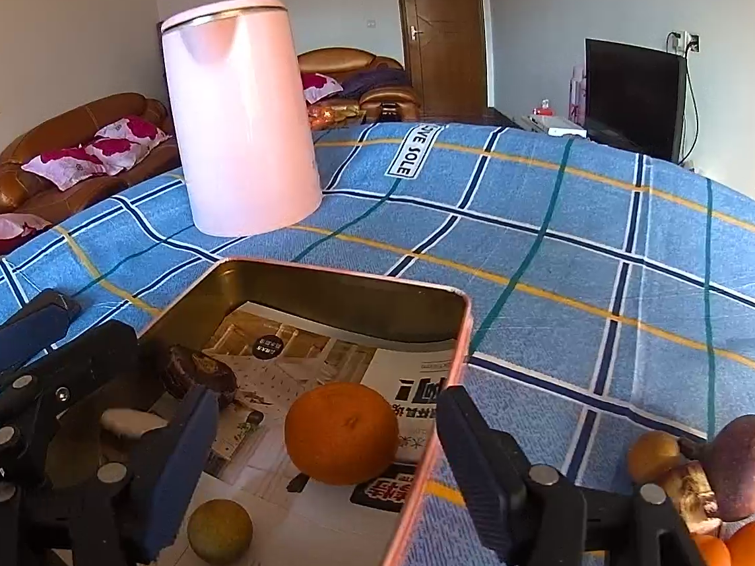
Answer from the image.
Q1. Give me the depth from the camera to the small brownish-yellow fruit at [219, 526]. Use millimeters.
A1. 128mm.

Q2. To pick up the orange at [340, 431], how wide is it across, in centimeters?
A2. 4.4cm.

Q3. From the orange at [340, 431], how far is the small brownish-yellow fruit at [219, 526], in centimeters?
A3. 5.9cm.

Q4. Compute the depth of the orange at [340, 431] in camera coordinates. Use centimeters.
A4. 14.4cm.

